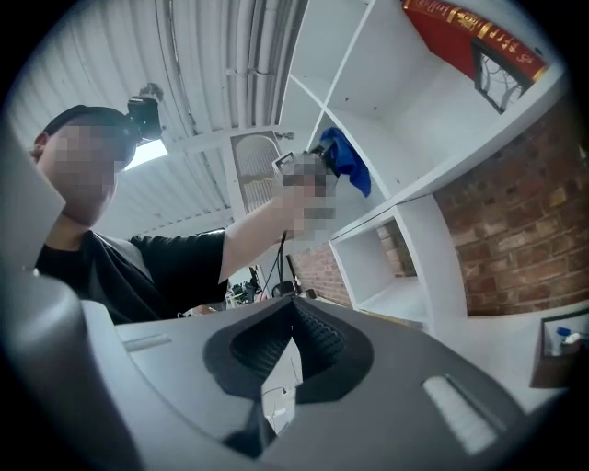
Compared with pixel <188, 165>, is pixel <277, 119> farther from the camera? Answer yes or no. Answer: no
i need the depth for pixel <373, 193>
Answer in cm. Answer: 53.6 cm
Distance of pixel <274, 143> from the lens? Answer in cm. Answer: 59.3 cm
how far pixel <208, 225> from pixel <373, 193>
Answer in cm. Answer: 356.2 cm
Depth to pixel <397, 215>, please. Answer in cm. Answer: 23.5 cm
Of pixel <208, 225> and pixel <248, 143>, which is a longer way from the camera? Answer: pixel <208, 225>
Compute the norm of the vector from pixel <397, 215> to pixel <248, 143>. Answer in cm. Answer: 65.8 cm
